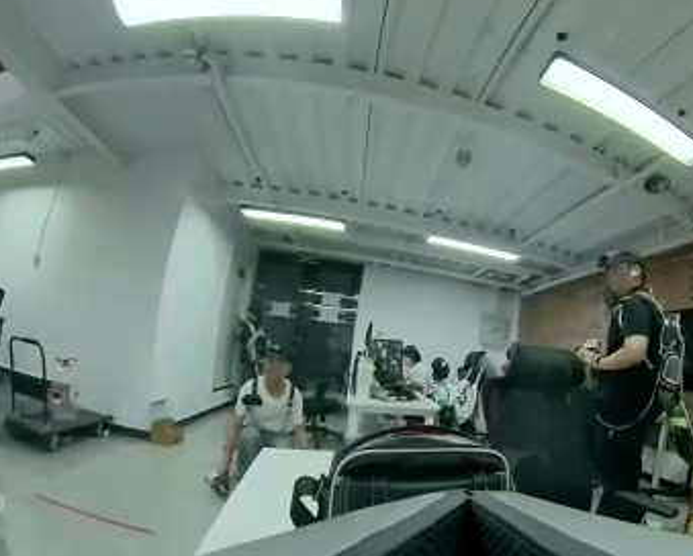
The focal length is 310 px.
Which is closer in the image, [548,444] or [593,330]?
[548,444]

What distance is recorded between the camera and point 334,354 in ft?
15.662

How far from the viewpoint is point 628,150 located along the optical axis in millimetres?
1713

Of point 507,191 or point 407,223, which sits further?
point 407,223

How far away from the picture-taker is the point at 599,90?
112.7 cm

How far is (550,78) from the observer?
3.992 feet

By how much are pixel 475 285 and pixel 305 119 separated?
135.98 inches

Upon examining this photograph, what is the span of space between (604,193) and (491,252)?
156.9cm

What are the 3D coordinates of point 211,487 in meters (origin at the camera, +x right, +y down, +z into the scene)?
(-1.057, 1.381, 1.947)

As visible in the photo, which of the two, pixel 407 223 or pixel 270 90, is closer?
pixel 270 90

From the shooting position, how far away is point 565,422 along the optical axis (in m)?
0.830

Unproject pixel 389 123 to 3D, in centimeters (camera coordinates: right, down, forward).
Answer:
(28.1, -125.6, 249.0)

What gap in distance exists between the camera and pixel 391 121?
2.463 meters

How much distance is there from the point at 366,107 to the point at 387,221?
1662 millimetres

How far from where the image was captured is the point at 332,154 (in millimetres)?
3098

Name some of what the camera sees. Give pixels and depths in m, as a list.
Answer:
- bag [411, 467]: 0.326 m

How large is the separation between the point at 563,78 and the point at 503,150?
1202 mm

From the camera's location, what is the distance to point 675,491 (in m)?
1.095
